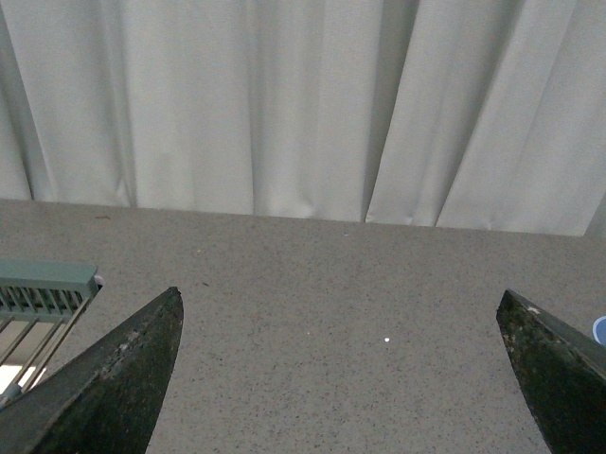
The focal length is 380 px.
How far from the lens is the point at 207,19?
1.626 ft

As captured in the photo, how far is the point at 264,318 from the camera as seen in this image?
464 mm

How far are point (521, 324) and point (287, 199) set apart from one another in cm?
56.7

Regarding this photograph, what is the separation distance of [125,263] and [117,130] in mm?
227

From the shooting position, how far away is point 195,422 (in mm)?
352

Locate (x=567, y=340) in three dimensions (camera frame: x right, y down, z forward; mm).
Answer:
(54, 22, 76)

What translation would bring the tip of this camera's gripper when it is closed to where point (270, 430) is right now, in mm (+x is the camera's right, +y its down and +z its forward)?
(-40, 166, 248)

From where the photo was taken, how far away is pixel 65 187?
642 millimetres

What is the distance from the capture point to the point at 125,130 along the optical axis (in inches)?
23.73

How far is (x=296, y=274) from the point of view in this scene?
536mm

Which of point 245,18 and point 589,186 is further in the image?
point 589,186

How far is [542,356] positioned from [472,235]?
618mm

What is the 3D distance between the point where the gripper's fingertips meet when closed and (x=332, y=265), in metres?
0.460

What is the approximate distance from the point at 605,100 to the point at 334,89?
1.272ft

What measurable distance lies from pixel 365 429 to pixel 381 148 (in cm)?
40.1

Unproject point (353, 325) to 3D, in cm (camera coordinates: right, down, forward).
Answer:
(6.3, 11.4, 46.2)

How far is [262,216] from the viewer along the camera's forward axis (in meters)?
0.660

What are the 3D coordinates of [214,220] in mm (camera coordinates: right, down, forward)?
(-148, -20, 635)

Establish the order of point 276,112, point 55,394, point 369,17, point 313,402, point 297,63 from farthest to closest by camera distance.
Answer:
point 276,112
point 297,63
point 369,17
point 313,402
point 55,394

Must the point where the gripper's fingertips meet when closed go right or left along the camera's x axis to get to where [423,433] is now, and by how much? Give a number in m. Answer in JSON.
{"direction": "right", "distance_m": 0.105}

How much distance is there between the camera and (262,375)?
15.64 inches

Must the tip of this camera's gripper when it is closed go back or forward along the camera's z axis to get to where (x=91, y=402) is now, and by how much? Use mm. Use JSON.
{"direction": "back", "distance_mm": 38}

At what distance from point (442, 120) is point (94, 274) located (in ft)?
1.756

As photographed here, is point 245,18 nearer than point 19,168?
Yes

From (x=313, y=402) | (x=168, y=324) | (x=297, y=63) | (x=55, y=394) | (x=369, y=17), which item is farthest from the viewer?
(x=297, y=63)

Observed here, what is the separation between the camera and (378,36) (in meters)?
0.493
